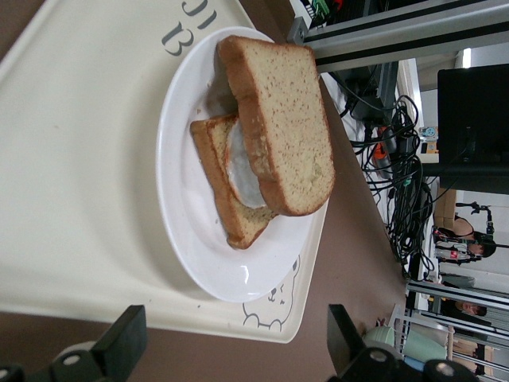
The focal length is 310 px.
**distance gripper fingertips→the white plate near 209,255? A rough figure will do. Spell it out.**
Eight centimetres

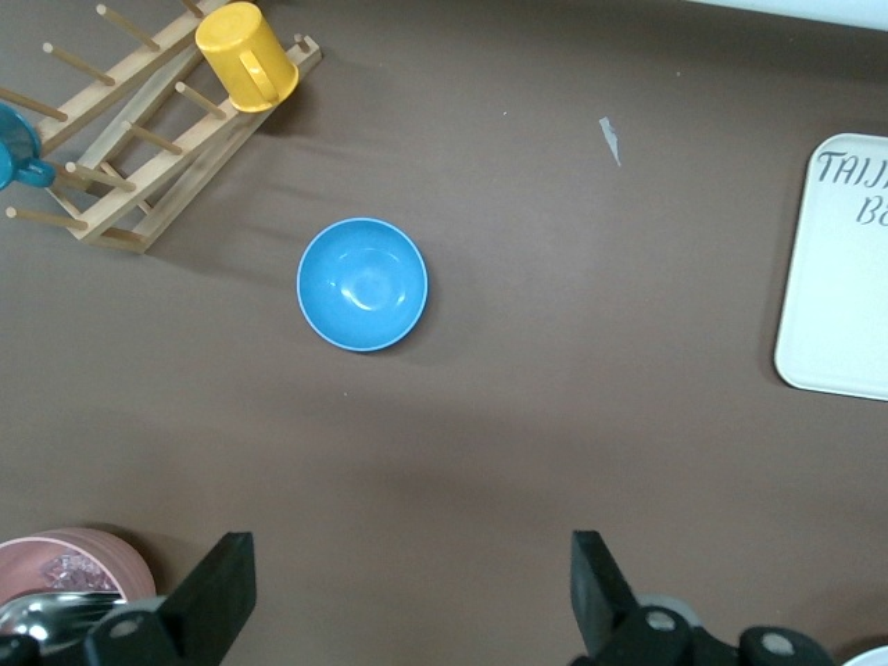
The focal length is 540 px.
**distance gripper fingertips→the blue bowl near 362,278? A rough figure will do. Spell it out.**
Forty-four centimetres

